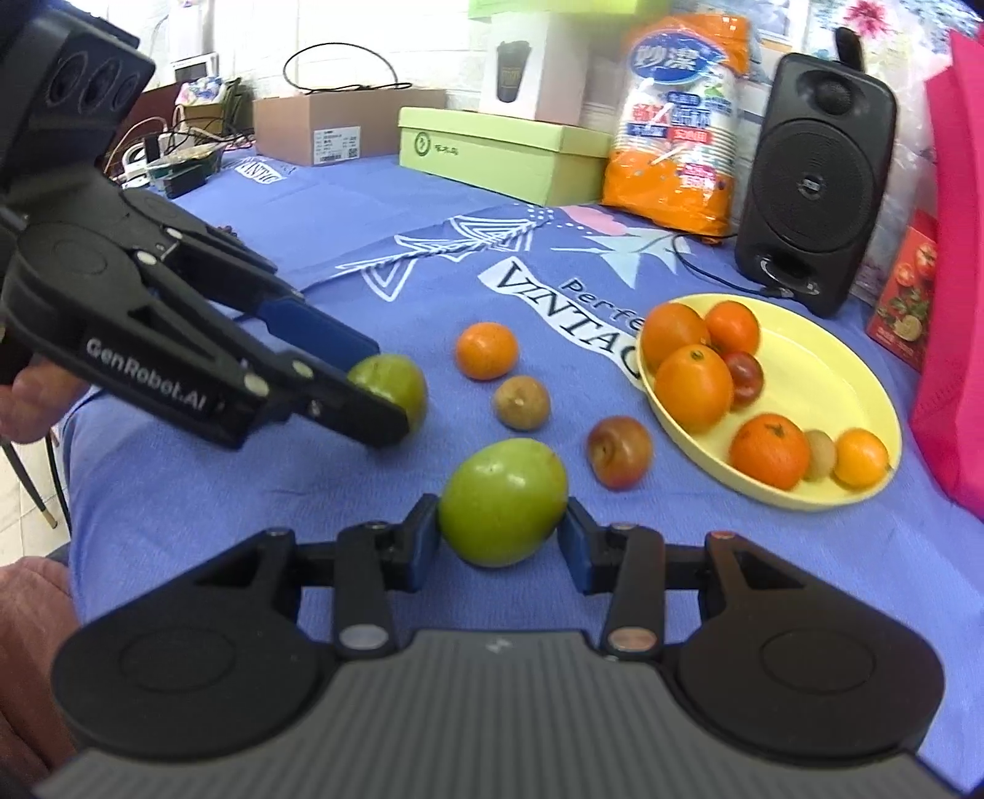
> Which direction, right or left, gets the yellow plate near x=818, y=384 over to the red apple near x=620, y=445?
left
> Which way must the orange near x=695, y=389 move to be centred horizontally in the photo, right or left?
left
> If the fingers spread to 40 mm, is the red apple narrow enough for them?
yep
